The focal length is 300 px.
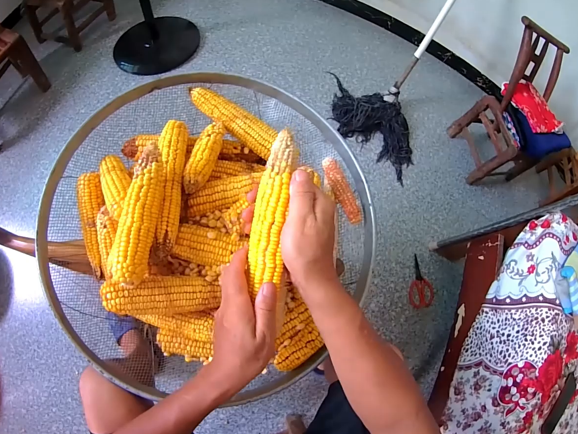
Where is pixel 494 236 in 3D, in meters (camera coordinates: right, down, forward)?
(0.590, 0.048, 0.719)

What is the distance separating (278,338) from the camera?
40.7 centimetres

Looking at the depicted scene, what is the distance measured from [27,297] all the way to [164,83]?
0.800 meters

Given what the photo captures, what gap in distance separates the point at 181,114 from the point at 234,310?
2.718 feet

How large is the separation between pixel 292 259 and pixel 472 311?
65.1 cm

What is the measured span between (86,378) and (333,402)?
1.124 ft

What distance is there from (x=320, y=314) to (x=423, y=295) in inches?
30.28

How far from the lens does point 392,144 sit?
1052 mm

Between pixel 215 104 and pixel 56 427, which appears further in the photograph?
pixel 56 427

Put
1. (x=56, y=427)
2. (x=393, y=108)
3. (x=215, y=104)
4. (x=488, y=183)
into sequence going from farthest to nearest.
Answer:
(x=488, y=183) > (x=393, y=108) > (x=56, y=427) > (x=215, y=104)

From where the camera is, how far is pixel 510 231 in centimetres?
68.4

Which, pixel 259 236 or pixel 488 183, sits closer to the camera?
pixel 259 236

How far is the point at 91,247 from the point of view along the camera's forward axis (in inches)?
15.23

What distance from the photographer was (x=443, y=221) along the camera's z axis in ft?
3.382

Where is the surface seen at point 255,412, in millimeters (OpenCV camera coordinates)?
(-88, 550, 724)

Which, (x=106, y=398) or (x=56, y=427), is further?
(x=56, y=427)

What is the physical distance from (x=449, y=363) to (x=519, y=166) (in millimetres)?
999

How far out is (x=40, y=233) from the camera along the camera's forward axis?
0.326 meters

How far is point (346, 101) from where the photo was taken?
3.435 ft

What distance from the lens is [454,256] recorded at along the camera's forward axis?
100.3cm

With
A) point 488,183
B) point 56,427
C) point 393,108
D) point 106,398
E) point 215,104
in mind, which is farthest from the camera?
point 488,183

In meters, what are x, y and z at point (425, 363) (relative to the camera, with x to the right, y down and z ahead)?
(0.476, 0.495, 0.875)

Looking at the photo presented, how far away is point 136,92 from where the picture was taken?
0.430 metres
